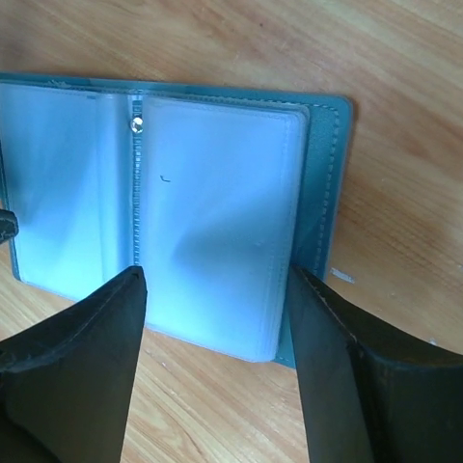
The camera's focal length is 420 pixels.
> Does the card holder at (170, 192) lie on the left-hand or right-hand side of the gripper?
left
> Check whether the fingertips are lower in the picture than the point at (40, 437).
no
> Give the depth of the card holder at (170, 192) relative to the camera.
roughly 15.8 centimetres
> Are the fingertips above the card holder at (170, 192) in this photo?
no
